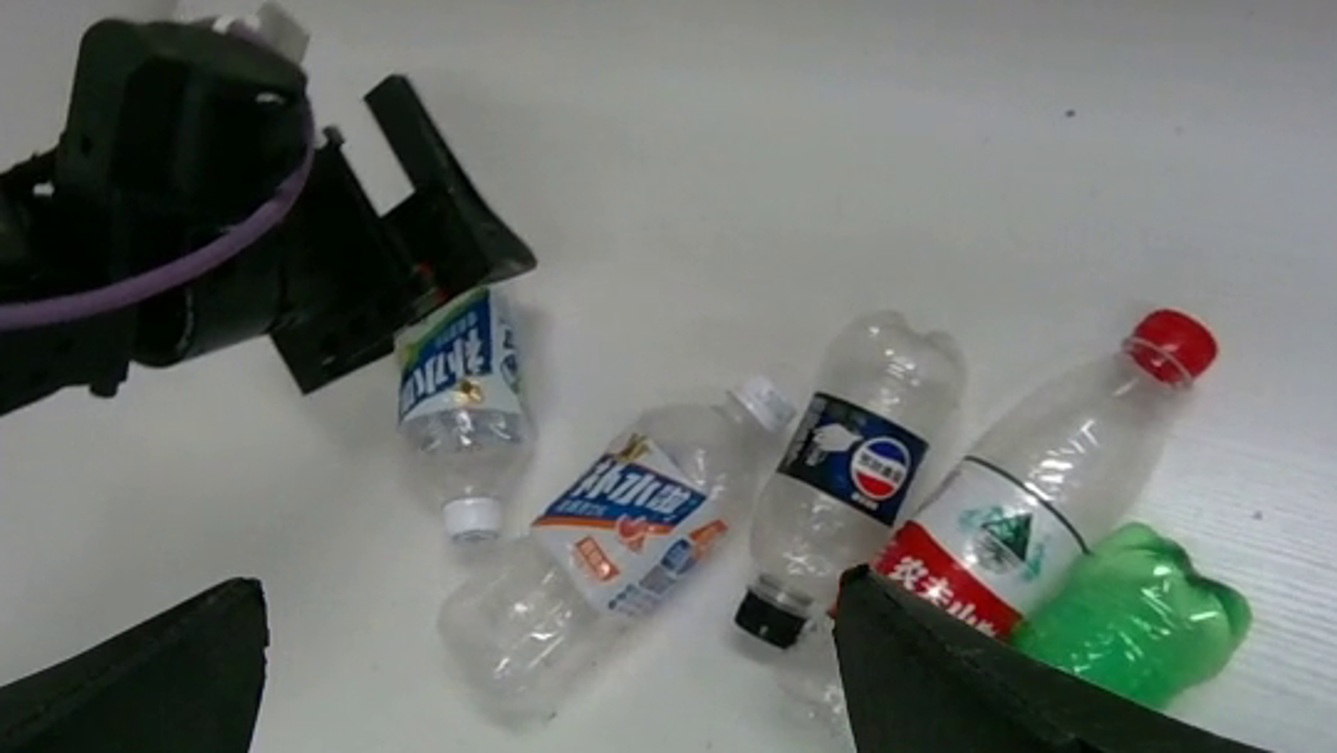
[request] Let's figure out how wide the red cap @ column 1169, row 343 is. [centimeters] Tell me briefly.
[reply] Roughly 3.1 centimeters.
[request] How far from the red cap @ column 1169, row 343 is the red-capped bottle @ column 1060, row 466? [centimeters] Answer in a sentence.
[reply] I'd say 7.3 centimeters.
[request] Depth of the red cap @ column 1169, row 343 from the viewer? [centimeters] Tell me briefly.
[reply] About 39.7 centimeters from the camera.
